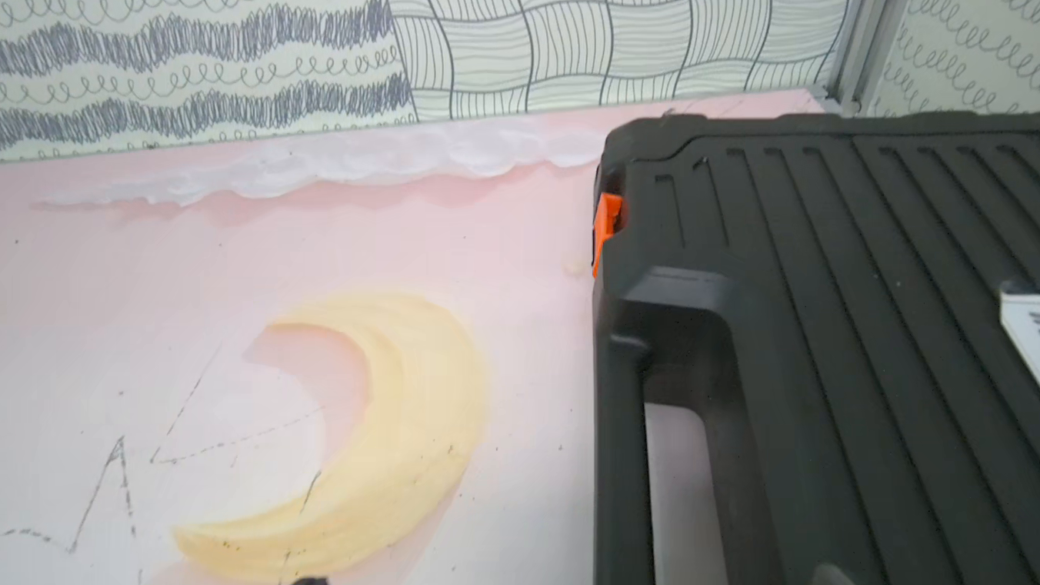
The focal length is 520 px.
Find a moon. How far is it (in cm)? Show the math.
Position in the image: (401, 462)
Edges: (281, 581), (417, 296)
Apparent size = sqrt((417 - 281)^2 + (581 - 296)^2) = 316 px
Real size: about 14.4 cm
Distance from the camera = focal length * real size / apparent size = 520 * 14.4 / 316 = 23.7 cm
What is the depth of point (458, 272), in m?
0.313
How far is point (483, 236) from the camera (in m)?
0.334
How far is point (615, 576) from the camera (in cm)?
15.1
